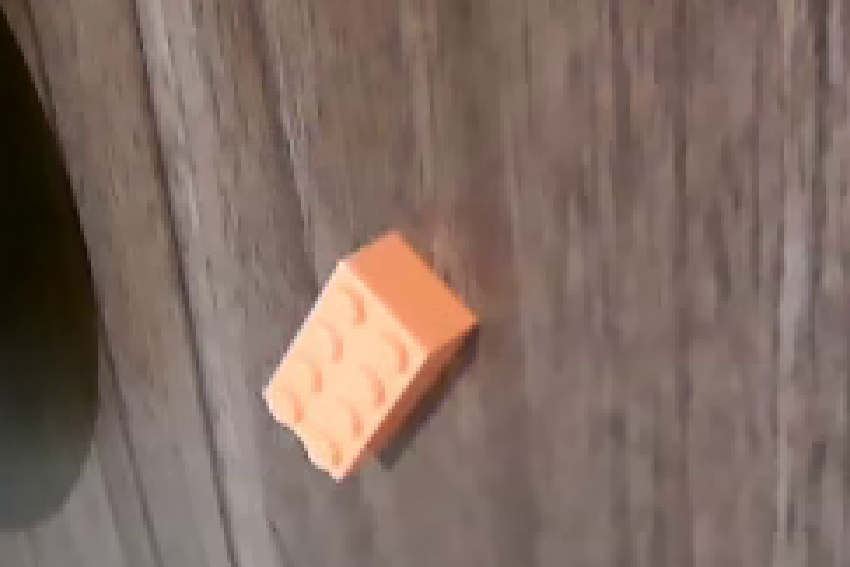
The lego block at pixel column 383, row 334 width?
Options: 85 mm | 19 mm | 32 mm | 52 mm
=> 19 mm
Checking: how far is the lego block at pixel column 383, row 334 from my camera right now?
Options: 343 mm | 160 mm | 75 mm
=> 160 mm
